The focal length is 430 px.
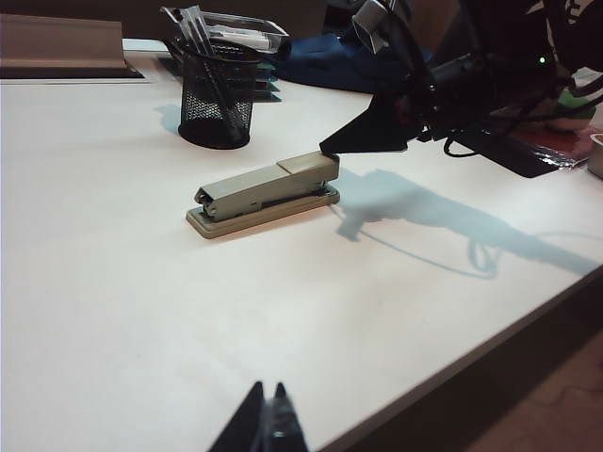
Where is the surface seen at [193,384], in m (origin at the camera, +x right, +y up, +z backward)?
(-0.065, -0.088, -0.240)

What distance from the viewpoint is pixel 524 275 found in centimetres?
39.6

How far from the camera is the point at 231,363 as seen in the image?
255 millimetres

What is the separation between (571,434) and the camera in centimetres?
90.3

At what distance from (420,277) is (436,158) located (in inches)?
11.04

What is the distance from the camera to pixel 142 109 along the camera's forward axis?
530 millimetres

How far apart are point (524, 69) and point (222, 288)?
0.951 ft

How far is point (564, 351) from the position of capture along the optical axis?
3.648 feet

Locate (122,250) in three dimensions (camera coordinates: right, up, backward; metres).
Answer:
(-0.138, -0.017, -0.317)

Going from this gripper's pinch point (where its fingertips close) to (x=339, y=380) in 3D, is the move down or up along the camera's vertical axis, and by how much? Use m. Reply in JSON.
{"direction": "down", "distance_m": 0.056}

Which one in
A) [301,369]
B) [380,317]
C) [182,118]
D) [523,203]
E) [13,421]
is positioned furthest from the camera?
[523,203]

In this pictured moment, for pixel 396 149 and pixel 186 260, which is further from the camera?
pixel 396 149

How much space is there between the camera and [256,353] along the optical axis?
0.869 ft

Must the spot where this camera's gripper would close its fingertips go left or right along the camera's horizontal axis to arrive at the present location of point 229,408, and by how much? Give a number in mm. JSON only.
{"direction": "left", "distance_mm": 34}

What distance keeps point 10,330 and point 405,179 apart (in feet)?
1.353

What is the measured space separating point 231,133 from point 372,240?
0.208 meters

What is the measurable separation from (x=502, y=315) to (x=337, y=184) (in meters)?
0.214

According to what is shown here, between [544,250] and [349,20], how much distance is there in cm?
102.8

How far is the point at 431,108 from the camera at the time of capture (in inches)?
14.23

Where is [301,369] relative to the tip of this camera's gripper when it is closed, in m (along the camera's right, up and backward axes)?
(0.004, -0.049, -0.167)

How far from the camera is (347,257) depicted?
1.196 ft

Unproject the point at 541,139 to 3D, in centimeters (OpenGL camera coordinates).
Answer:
(39.0, 14.7, -72.4)

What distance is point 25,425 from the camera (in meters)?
0.204

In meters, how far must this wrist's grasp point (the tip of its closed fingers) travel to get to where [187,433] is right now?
0.148

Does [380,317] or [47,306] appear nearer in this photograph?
[47,306]

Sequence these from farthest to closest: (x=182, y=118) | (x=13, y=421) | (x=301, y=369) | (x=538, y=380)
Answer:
(x=538, y=380) > (x=182, y=118) > (x=301, y=369) > (x=13, y=421)

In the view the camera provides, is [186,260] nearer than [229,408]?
No
